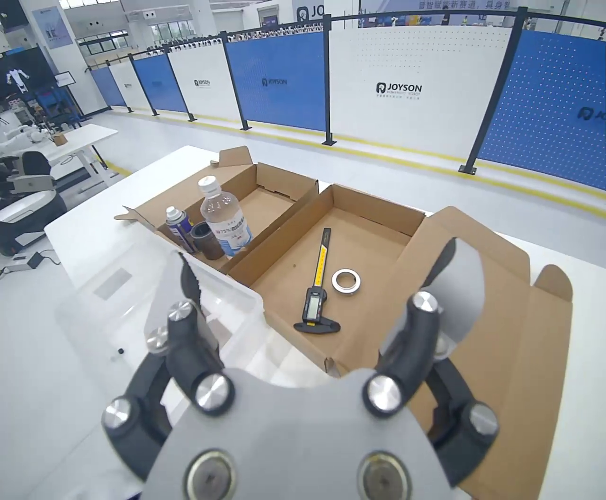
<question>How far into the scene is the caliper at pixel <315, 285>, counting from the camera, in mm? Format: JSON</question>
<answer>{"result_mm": 407}</answer>
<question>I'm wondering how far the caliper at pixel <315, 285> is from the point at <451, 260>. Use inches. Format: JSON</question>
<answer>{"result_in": 13.0}</answer>
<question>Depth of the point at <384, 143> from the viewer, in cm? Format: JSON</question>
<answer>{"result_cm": 243.2}</answer>
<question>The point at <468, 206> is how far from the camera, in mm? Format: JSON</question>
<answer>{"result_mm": 1704}</answer>
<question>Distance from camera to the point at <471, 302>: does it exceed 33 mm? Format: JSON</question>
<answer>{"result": true}</answer>
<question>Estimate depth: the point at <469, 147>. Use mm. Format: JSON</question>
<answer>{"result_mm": 1957}</answer>
